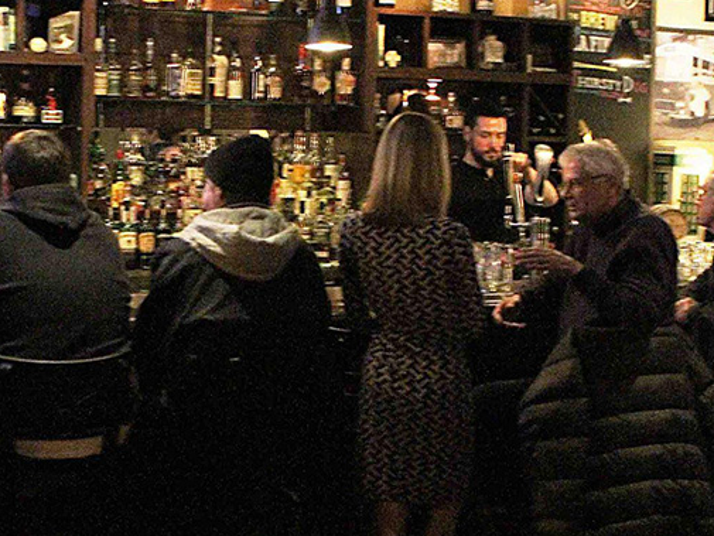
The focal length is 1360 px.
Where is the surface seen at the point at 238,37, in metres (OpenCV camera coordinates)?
(-0.66, -1.27, 7.49)

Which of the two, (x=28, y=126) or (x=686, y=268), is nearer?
(x=686, y=268)

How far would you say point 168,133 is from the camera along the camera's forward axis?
7.25 m

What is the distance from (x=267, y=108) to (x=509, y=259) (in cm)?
326

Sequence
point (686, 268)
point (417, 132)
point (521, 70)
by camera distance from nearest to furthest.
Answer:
point (417, 132) → point (686, 268) → point (521, 70)

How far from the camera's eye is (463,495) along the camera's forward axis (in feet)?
12.8

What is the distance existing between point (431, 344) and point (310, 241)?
141 inches

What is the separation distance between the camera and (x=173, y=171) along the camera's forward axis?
6966mm

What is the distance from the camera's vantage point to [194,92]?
7.22m

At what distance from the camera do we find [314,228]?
740cm

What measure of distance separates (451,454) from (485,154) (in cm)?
243

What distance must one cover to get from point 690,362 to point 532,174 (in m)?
4.17

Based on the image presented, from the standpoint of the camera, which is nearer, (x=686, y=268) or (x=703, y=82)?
(x=686, y=268)

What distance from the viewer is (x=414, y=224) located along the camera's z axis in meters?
3.74

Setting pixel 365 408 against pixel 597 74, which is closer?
pixel 365 408

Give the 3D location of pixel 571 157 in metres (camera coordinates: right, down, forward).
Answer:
(0.63, -0.32, 4.04)

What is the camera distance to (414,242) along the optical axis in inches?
147

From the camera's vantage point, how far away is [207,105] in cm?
732

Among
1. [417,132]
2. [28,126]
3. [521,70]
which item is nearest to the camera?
[417,132]

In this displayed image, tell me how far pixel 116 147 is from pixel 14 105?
0.65m

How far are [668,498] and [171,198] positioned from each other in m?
4.01

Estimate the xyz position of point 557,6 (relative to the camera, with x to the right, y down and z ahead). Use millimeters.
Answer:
(1224, -1600, 8413)

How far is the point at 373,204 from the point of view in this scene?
12.3 ft
